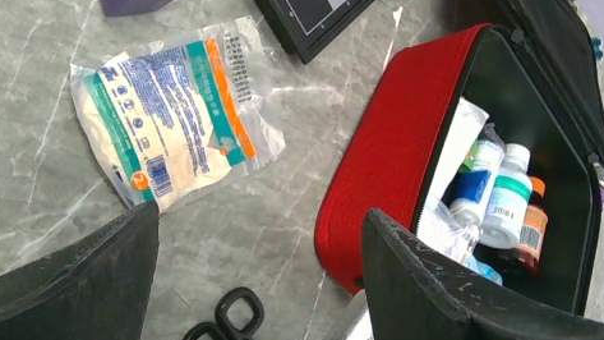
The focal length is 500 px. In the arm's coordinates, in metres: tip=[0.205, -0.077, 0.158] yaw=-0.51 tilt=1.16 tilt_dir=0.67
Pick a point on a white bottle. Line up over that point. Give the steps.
White bottle: at (512, 192)
Spot straight below the gripper: (82, 216)
Gap right in the image ≈ 0.368 m
Gap up in the image ≈ 0.028 m
Image right, in the arm's axes = (cos(yaw), sin(yaw)) = (cos(-0.51), sin(-0.51)) = (0.873, -0.488)
Image up, in the arm's axes = (-sin(yaw), cos(yaw)) = (0.488, 0.873)
Move = gap right × image right + gap up × image up = 0.368 × (0.873, -0.488) + 0.028 × (0.488, 0.873) = (0.335, -0.155) m
Goal = tip + move = (0.205, -0.077) + (0.335, -0.155) = (0.540, -0.232) m
Length of the move = √(0.335² + (-0.155)²) = 0.369 m
Already lined up (within 0.02 m)? 0.369 ≥ 0.02, so no
